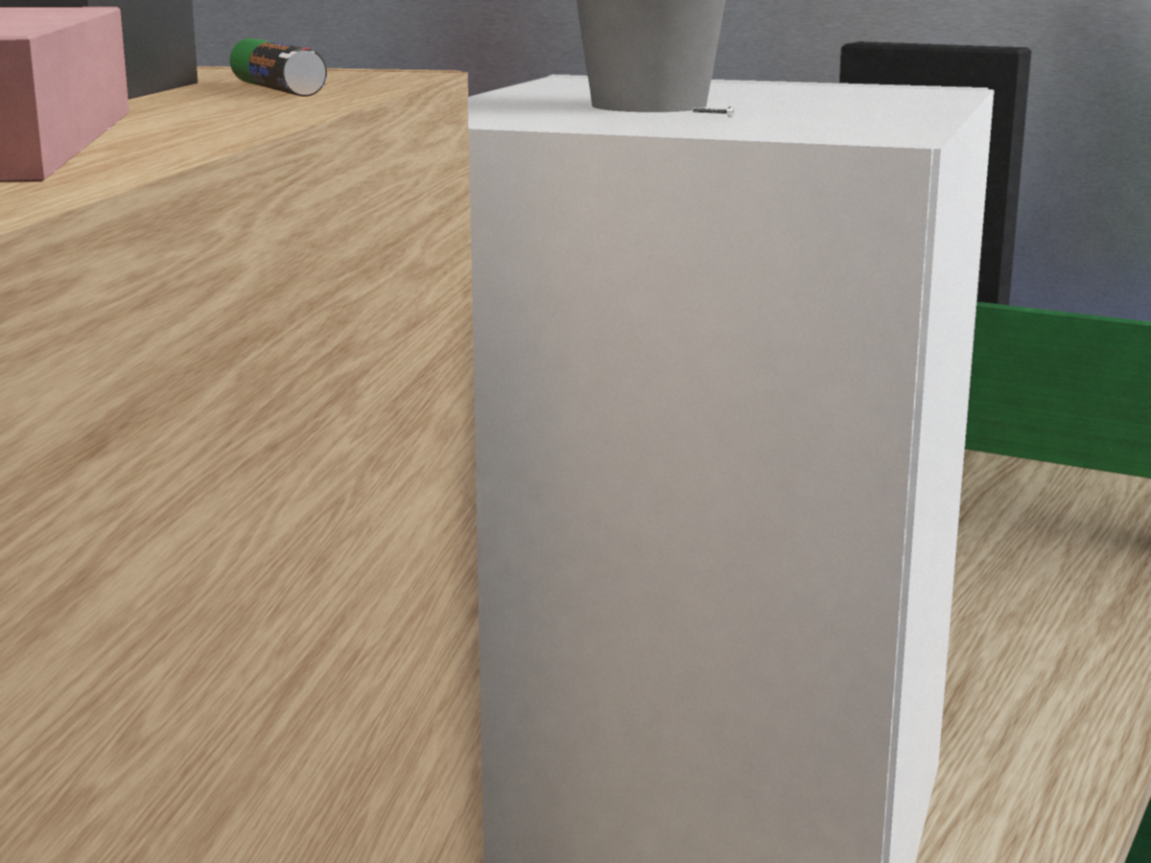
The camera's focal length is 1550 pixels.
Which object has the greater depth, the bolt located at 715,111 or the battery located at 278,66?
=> The bolt
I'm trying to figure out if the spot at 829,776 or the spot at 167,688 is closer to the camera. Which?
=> The spot at 167,688
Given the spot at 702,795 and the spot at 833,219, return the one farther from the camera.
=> The spot at 702,795
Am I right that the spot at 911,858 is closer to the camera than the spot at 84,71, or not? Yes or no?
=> No
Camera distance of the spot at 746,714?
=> 80.7 centimeters
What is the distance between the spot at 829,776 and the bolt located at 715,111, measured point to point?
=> 35.1 centimeters
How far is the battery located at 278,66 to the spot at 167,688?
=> 27.0 centimeters
